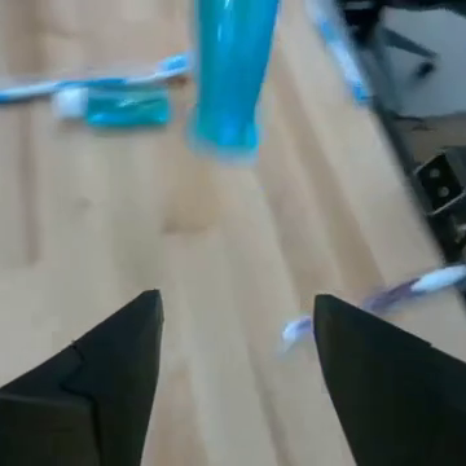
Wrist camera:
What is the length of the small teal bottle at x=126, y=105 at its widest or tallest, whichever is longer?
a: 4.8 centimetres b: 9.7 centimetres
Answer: b
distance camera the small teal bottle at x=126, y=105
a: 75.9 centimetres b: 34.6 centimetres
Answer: b
